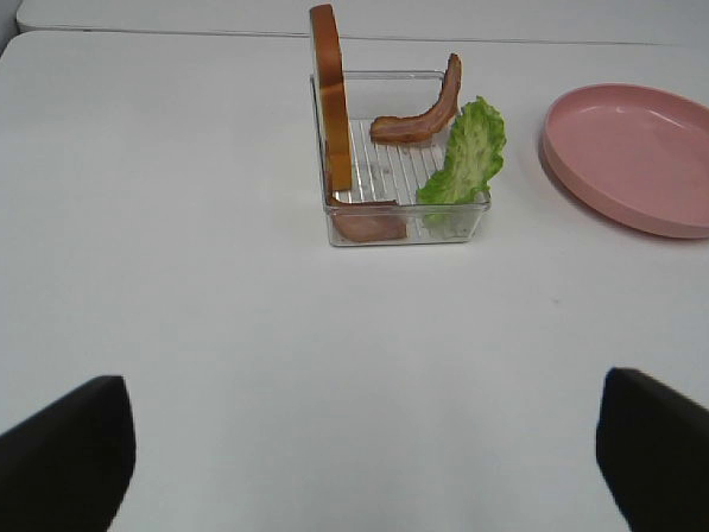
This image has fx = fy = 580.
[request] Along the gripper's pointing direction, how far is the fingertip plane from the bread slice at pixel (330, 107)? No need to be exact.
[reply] 37 cm.
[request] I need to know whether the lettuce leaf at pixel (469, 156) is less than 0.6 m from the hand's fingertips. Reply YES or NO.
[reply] YES.
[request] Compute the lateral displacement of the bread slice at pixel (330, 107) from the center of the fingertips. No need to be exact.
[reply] Left: 2 cm.
